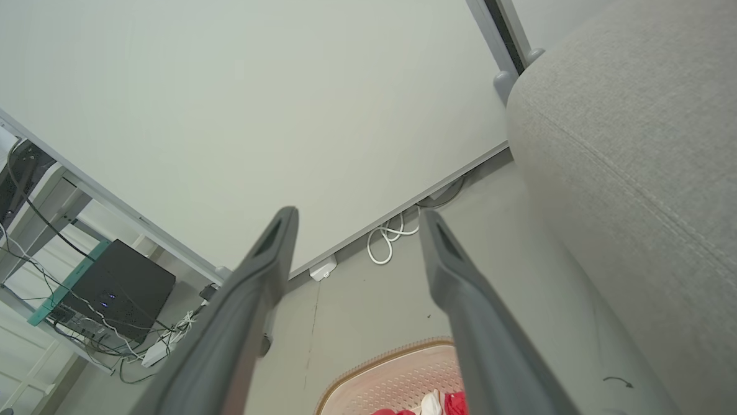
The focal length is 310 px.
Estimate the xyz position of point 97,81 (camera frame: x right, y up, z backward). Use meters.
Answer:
(-0.591, 0.276, -0.617)

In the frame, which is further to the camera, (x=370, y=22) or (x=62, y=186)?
(x=62, y=186)

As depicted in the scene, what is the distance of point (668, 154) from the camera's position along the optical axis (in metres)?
0.206

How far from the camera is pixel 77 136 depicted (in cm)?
68.5

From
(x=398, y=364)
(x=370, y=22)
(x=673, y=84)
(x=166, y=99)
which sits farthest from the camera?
(x=166, y=99)

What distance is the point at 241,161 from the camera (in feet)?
2.463

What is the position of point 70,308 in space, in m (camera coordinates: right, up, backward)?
(-1.381, -0.470, -1.318)

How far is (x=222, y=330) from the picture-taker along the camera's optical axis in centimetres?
6.4

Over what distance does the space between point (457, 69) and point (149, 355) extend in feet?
5.781

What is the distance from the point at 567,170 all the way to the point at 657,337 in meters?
0.155

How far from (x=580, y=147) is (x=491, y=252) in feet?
1.408

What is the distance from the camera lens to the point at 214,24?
57.7 cm

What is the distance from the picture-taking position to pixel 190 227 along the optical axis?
860 millimetres

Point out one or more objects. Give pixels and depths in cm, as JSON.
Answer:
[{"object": "black computer box", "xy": [122, 287], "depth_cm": 165.0}]

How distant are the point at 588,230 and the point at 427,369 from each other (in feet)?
1.037

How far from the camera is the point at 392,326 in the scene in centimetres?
70.4

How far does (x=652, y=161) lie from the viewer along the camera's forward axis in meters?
0.214
